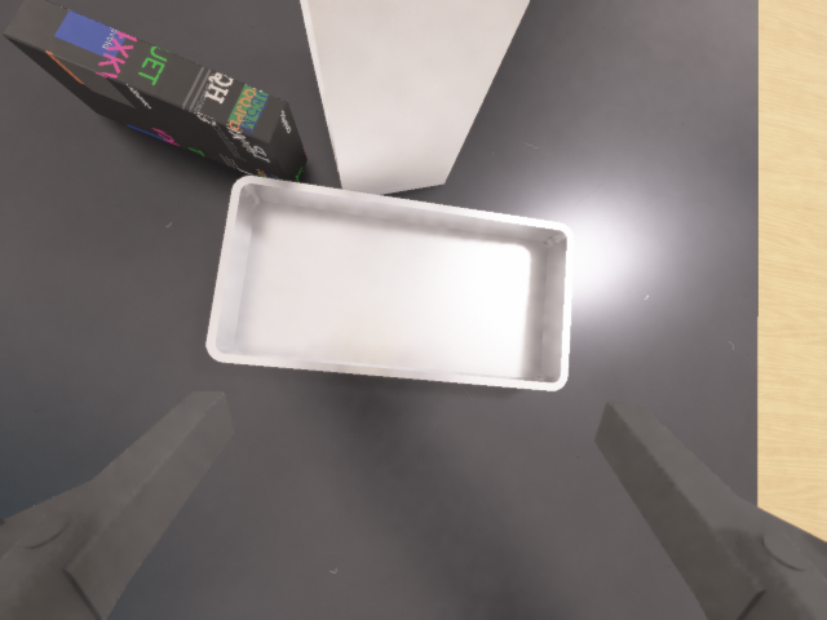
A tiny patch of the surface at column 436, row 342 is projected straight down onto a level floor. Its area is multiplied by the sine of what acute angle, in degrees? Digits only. 90
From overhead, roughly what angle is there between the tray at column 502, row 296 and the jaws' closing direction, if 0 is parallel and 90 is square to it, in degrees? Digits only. 4
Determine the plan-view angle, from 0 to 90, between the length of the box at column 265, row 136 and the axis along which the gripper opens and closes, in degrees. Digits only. 19
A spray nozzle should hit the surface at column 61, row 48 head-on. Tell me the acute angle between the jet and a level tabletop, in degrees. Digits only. 89
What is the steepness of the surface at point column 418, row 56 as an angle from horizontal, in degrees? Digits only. 90
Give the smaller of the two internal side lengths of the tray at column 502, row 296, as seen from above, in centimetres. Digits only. 10
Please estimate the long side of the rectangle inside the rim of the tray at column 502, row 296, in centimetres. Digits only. 20
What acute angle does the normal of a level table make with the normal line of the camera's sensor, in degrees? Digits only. 9
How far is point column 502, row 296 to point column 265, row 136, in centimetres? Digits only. 17
